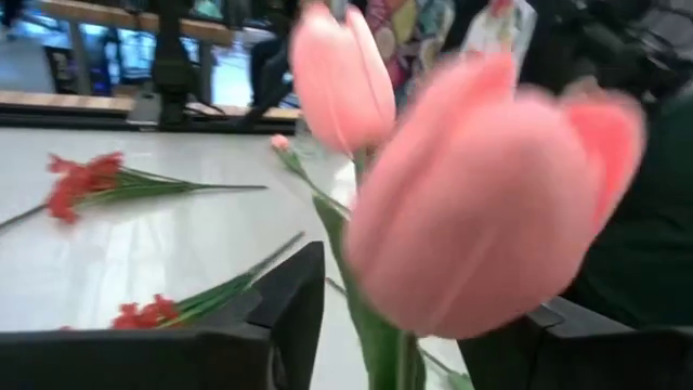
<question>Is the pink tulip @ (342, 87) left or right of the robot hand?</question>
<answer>left</answer>
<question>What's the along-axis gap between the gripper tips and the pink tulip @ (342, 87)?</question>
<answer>0.017m</answer>
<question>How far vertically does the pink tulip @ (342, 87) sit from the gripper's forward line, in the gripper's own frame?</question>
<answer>up 0.051m</answer>
